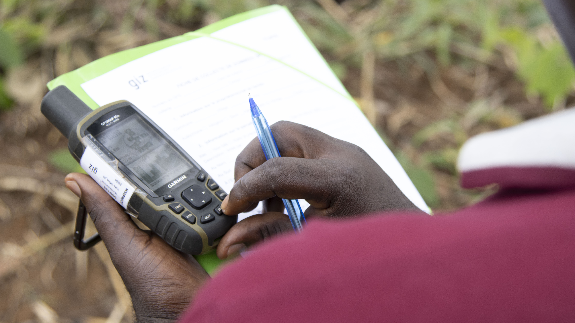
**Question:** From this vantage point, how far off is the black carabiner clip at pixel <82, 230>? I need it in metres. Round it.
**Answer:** 0.33 m

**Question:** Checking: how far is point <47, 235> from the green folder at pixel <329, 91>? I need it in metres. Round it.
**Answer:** 0.35 m

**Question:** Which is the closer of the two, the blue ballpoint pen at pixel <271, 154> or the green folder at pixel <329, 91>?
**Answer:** the blue ballpoint pen

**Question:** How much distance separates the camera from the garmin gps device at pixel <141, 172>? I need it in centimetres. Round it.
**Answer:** 30 cm

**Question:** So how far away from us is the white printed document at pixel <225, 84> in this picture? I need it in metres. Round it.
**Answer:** 0.35 m

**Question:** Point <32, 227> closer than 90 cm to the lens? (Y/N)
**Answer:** Y

